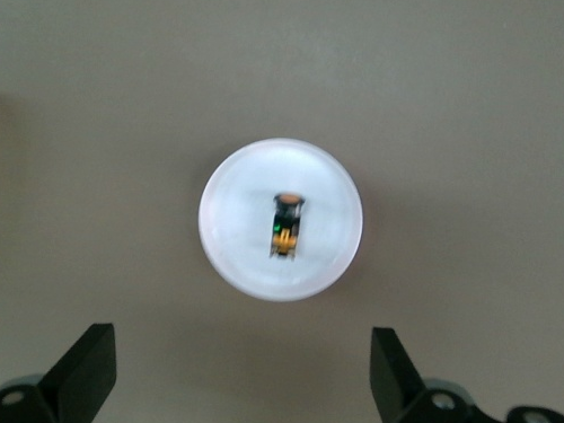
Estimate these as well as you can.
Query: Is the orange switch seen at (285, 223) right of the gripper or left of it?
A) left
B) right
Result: B) right
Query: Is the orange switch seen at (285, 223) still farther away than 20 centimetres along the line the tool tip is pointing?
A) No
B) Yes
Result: B) Yes
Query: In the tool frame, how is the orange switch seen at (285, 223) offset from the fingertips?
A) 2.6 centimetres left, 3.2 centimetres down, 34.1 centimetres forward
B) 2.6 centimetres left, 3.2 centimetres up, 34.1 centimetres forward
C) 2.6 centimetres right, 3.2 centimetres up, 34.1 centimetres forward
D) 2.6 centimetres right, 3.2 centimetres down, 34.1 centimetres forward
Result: D) 2.6 centimetres right, 3.2 centimetres down, 34.1 centimetres forward
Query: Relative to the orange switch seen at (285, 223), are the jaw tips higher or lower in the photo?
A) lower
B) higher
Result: A) lower
